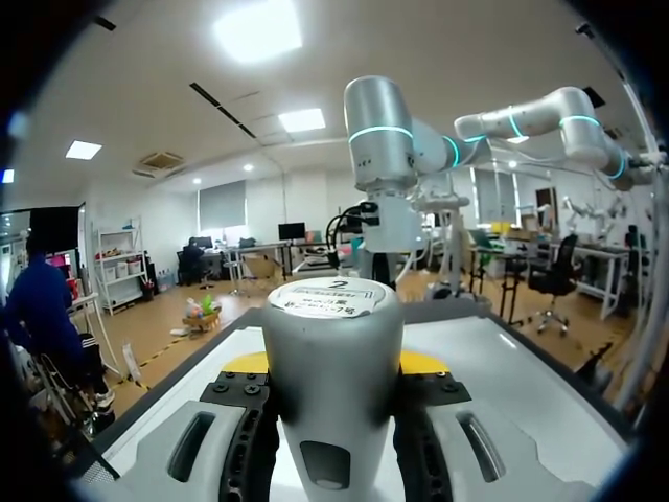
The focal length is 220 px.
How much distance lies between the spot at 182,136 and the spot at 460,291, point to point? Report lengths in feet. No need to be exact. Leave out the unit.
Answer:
14
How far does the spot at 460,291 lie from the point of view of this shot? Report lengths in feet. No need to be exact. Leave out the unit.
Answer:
6
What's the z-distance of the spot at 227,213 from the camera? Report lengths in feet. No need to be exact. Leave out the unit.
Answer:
16
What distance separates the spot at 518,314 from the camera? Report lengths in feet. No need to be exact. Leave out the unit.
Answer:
6
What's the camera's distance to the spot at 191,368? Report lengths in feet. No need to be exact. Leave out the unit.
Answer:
1
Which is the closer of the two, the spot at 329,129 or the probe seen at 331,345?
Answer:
probe seen at 331,345
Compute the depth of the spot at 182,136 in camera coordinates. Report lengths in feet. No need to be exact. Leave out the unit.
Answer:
7
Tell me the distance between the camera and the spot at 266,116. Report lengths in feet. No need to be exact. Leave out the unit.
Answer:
8
